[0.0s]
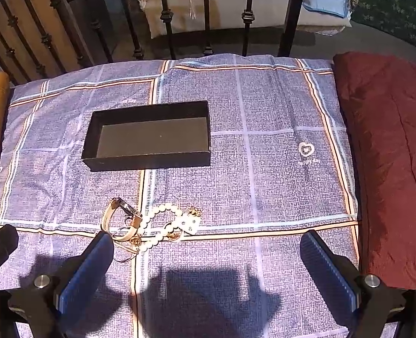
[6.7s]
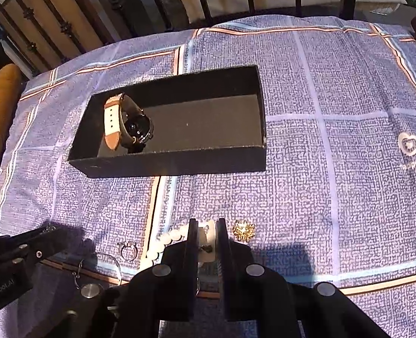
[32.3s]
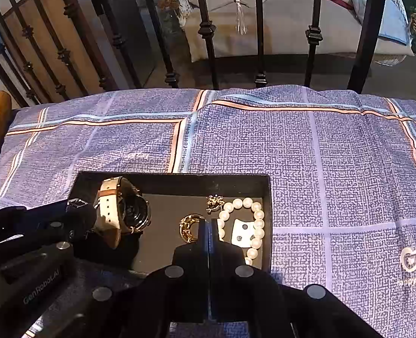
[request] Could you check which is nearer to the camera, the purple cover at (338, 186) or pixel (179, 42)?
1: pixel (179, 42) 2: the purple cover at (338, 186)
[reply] 2
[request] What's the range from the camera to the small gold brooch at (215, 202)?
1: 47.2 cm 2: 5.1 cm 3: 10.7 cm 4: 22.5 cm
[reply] 4
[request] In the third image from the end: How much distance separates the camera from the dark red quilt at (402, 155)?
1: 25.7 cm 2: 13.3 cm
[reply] 1
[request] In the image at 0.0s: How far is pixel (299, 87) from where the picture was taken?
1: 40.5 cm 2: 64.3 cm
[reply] 1
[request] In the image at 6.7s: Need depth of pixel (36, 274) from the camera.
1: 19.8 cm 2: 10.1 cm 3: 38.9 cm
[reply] 1
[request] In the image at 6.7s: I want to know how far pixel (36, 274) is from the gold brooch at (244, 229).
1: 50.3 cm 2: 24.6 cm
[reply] 2
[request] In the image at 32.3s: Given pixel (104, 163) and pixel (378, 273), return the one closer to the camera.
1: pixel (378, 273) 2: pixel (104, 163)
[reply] 1
